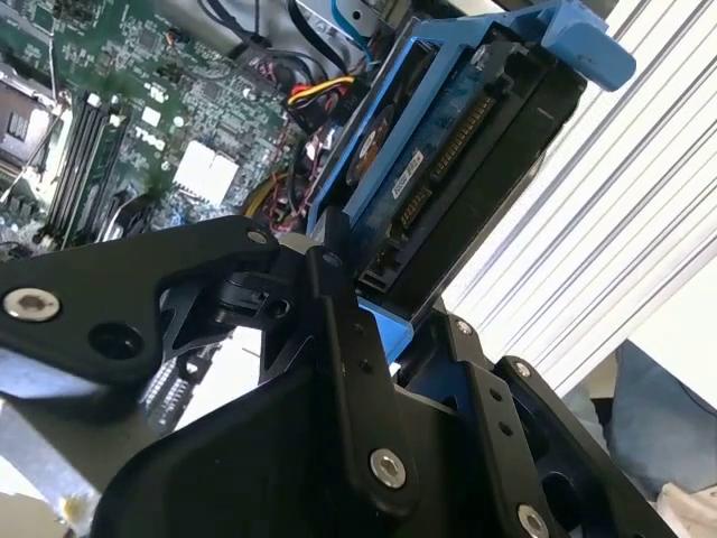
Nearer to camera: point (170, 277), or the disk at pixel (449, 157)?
Point (170, 277)

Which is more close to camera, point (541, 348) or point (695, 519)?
Point (541, 348)

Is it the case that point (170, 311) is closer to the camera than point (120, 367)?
No

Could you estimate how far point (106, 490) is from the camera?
5.4 cm

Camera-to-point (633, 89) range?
36.5 cm

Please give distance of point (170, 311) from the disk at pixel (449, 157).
7.4 cm

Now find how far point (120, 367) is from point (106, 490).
1.6 cm

